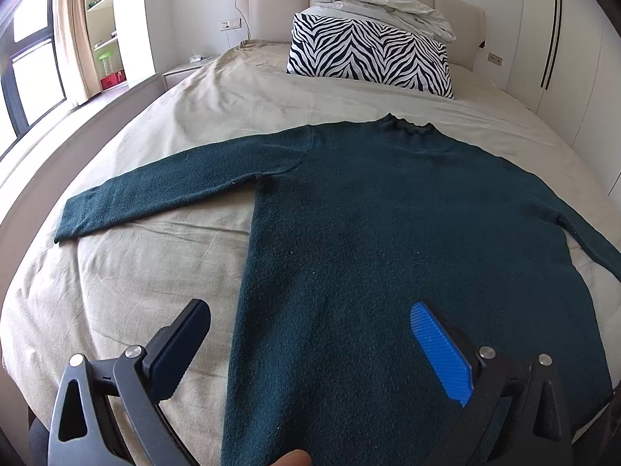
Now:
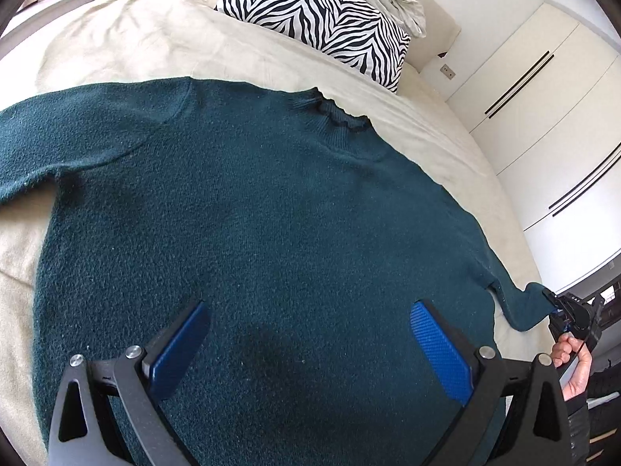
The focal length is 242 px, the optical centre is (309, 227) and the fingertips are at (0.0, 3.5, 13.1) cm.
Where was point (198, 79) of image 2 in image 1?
[314, 125]
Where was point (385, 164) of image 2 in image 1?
[453, 151]
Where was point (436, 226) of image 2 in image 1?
[500, 183]
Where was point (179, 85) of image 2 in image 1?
[304, 130]
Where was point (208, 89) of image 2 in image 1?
[324, 129]
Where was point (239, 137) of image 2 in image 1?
[354, 153]
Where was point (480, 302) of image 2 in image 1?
[549, 232]
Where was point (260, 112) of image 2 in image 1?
[361, 137]
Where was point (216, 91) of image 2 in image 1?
[329, 130]
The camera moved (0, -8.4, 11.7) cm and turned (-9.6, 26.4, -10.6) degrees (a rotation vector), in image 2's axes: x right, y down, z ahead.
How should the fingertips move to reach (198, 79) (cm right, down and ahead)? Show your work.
In image 1: (314, 125)
Lens distortion: too large to triangulate
Depth ≈ 19.4 cm
Right of the camera ≈ -11.3 cm
Down from the camera ≈ -15.1 cm
Offset = (right, down, depth) - fingertips = (-11.3, -15.1, 19.4) - (0.0, 3.5, 13.1) = (-11.3, -18.6, 6.3) cm
Between the fingers? no
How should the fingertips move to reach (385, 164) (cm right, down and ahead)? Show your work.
In image 1: (453, 151)
Lens distortion: too large to triangulate
Depth ≈ 29.2 cm
Right of the camera ≈ 9.8 cm
Down from the camera ≈ -8.1 cm
Offset = (right, down, depth) - fingertips = (9.8, -8.1, 29.2) - (0.0, 3.5, 13.1) = (9.8, -11.6, 16.1) cm
Between the fingers? no
